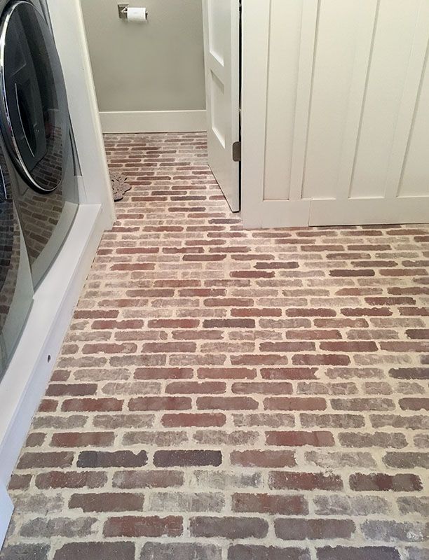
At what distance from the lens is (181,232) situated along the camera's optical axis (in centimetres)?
224

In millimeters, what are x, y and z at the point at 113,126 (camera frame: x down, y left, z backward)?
(-1057, 696, -3268)

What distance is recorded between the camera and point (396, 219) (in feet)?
7.34

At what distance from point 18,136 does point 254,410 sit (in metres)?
1.07

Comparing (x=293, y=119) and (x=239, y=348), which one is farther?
(x=293, y=119)

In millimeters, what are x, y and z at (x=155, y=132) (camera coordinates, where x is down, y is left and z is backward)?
(-1018, 404, -3281)

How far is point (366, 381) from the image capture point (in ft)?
4.87

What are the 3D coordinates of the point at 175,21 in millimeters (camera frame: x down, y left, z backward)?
(-1573, 236, -2889)

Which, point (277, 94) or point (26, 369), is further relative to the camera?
point (277, 94)

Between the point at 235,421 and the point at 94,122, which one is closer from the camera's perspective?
the point at 235,421

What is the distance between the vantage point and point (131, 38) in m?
2.94

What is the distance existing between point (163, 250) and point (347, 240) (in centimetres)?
83

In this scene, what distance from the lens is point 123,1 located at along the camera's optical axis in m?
2.85

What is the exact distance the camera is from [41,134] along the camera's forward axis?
161 cm

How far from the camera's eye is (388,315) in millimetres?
1732

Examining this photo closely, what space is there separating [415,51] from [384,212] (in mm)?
690

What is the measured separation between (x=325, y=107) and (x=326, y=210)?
0.47 m

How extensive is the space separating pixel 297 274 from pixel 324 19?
3.15ft

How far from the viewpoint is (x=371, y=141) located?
2.03m

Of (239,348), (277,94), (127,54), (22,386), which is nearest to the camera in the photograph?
(22,386)

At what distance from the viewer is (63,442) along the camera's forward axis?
134cm

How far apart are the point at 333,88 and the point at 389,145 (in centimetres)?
36

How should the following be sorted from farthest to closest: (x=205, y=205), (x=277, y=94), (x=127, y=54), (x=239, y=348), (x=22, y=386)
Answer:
(x=127, y=54) > (x=205, y=205) > (x=277, y=94) > (x=239, y=348) > (x=22, y=386)
